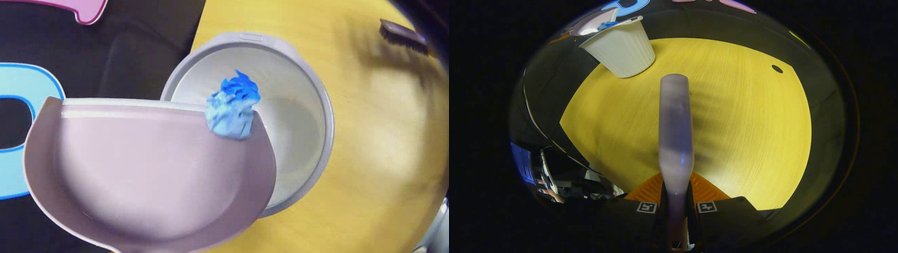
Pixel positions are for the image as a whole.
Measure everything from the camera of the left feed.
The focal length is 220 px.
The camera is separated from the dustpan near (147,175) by 6.0 inches.
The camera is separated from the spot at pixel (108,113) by 6.4 inches.
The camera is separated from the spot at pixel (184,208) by 5.8 inches.
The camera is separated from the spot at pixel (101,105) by 6.4 inches.
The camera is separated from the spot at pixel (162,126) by 6.9 inches.
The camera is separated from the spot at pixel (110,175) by 5.6 inches.
